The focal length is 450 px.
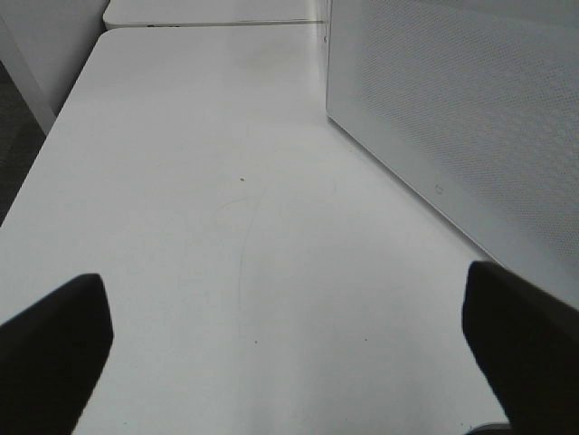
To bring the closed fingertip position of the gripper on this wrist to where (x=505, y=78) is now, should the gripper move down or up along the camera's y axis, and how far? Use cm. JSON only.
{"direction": "up", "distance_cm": 11.5}

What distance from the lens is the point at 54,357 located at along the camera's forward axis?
9.5 centimetres

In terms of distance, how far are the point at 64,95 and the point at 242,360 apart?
47.3 centimetres

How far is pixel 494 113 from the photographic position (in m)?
0.34

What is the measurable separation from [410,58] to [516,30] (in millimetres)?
102

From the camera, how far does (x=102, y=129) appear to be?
55.9cm

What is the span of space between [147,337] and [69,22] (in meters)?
0.49

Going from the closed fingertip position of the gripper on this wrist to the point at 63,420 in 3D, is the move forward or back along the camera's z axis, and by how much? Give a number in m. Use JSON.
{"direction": "back", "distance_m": 0.022}

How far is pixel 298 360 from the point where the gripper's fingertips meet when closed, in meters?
0.26

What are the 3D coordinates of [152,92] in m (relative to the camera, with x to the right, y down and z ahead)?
(-0.182, -0.141, 0.604)

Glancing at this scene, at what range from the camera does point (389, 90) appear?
0.43 metres

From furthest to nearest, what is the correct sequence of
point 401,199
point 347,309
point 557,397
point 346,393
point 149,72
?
1. point 149,72
2. point 401,199
3. point 347,309
4. point 346,393
5. point 557,397

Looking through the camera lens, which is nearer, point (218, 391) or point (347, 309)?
point (218, 391)

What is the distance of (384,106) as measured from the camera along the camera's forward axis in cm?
44.5

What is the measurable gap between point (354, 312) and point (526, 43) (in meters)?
0.24

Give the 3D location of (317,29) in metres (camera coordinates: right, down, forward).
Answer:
(0.045, -0.259, 0.692)

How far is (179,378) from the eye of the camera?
35.9 cm

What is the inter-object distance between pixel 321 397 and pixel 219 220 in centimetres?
19.8

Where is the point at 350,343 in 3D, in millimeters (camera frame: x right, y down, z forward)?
(52, 121, 373)

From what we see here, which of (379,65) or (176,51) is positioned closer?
(379,65)

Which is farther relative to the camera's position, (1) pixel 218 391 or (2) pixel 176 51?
(2) pixel 176 51

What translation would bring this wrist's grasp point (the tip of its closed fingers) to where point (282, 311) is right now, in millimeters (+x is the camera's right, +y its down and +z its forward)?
(-4, 68, 272)

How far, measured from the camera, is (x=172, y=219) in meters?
0.46

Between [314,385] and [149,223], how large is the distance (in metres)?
0.23

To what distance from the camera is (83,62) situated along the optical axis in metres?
0.68

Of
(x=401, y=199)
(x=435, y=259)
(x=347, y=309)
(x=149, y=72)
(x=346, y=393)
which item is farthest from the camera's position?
(x=149, y=72)

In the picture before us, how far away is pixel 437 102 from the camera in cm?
38.0
